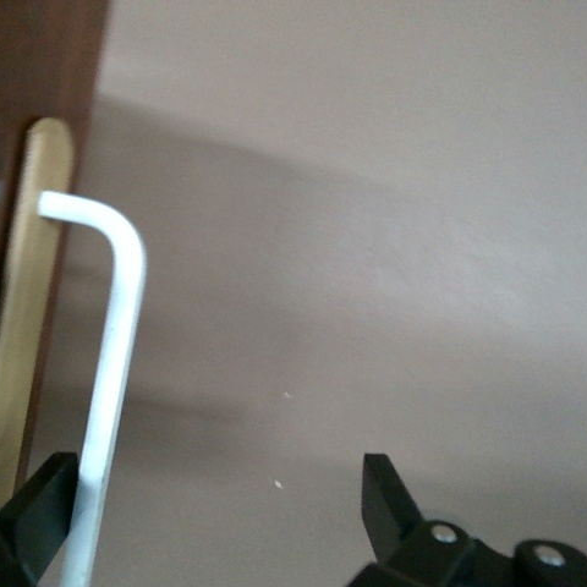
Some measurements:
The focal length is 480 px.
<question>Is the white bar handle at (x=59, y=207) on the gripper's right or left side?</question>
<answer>left</answer>
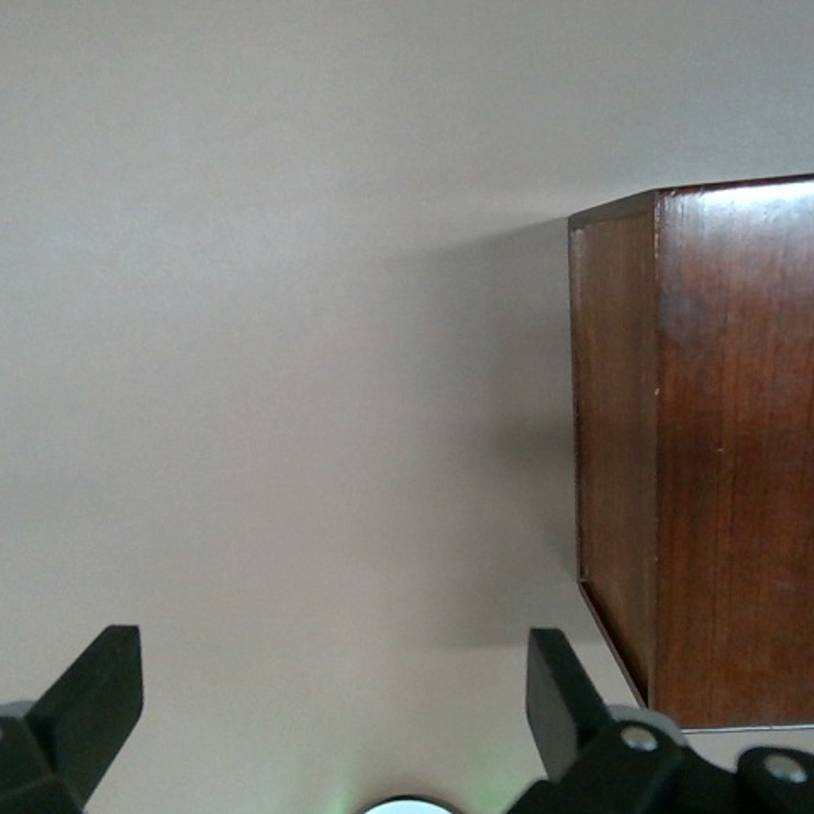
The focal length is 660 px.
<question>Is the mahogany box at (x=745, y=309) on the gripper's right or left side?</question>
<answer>right</answer>
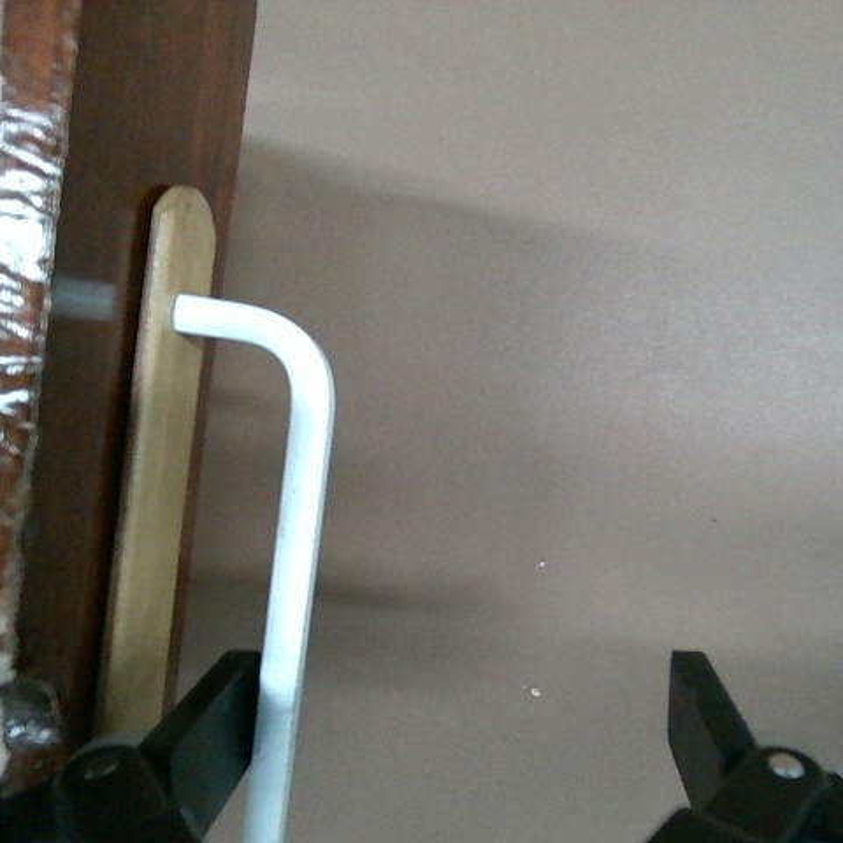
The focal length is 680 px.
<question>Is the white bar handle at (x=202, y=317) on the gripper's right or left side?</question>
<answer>left</answer>
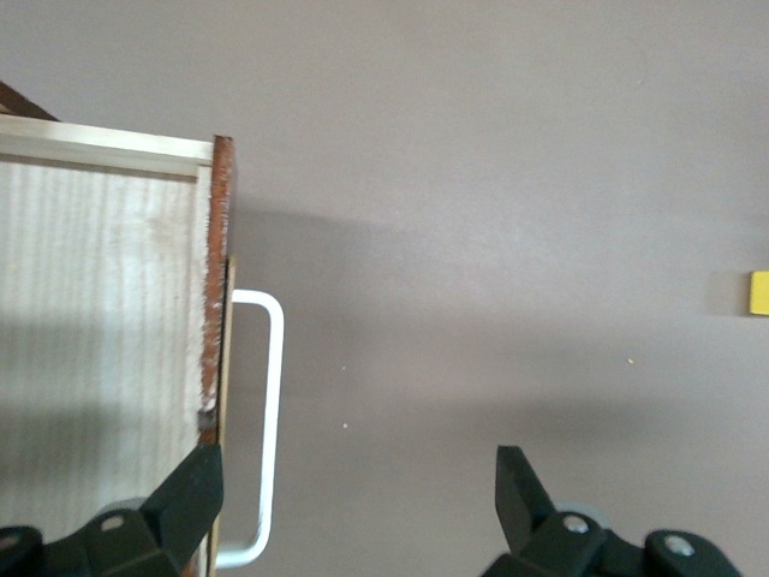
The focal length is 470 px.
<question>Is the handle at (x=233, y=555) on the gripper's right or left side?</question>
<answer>left</answer>
